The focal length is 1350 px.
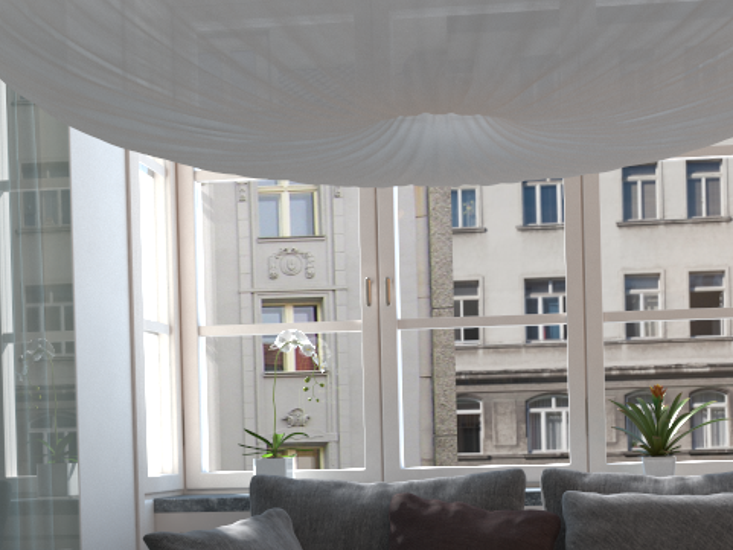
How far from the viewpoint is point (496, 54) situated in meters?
1.78

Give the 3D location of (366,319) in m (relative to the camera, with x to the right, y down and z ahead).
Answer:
(0.00, 0.15, 4.57)

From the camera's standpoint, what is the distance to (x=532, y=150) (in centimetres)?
231

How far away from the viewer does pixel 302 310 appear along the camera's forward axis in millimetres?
63284

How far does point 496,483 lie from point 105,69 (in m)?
2.24

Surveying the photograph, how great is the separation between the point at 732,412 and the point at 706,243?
7339mm

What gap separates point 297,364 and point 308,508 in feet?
195

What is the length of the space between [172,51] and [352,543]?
2.23m

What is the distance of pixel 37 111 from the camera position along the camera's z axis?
3.60m

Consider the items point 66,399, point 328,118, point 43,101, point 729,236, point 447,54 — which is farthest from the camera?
point 729,236

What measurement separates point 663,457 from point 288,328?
1.34 meters

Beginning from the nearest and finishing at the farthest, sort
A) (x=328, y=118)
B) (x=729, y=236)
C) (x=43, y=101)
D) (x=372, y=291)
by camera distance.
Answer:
(x=328, y=118)
(x=43, y=101)
(x=372, y=291)
(x=729, y=236)

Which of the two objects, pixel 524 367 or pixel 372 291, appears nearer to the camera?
pixel 372 291

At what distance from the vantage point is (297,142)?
2.19 m

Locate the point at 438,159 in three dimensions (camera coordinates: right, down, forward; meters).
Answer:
(0.13, -0.20, 2.38)

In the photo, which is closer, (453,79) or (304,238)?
(453,79)

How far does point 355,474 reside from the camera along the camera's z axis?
451 cm

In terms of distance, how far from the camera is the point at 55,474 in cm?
353

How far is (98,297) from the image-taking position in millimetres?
3933

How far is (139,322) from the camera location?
4.24 meters

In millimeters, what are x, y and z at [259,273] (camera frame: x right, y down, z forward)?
(-4976, -16, 64057)

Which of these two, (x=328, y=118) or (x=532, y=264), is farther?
(x=532, y=264)

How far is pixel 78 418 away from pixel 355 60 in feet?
7.13
